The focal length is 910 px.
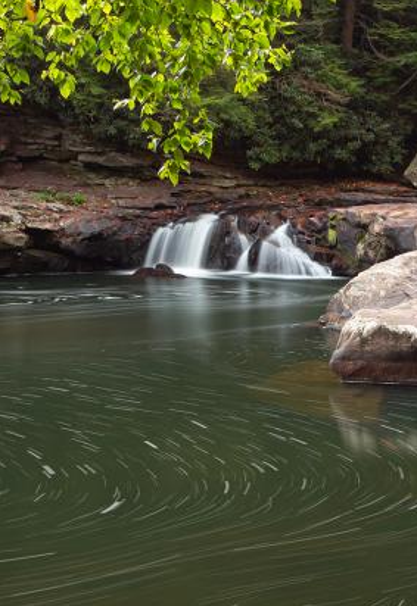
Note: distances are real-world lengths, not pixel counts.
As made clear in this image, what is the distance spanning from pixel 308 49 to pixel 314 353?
1871 cm

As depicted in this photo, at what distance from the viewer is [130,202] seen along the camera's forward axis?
24.9 metres

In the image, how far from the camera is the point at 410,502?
20.9 feet

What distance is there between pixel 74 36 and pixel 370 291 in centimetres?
795

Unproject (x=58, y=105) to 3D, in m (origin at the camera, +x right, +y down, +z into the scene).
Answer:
(-4.56, -6.01, 27.72)

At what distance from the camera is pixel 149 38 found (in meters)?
5.01

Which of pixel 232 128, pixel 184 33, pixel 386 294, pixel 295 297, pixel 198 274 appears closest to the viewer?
pixel 184 33

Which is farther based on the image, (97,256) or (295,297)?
(97,256)

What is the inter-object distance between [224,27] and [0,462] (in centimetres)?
399

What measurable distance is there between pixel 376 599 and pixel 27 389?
6256 millimetres

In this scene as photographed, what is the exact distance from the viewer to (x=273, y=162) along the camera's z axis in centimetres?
2805

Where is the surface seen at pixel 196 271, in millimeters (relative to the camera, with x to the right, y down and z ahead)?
(-293, -796, 22910)

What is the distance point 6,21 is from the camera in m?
5.48

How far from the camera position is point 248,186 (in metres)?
27.6

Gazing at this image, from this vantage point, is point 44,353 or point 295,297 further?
point 295,297

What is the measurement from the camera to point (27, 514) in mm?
6124

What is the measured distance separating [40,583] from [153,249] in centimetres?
1861

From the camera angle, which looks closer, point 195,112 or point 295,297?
point 295,297

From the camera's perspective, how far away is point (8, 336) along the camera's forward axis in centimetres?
1428

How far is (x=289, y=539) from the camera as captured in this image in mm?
5687

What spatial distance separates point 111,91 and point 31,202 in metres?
5.24

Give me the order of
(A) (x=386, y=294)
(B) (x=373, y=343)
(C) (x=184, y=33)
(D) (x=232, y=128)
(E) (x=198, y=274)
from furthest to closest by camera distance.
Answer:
(D) (x=232, y=128) → (E) (x=198, y=274) → (A) (x=386, y=294) → (B) (x=373, y=343) → (C) (x=184, y=33)

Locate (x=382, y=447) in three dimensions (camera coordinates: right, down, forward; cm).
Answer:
(145, 121, 762)
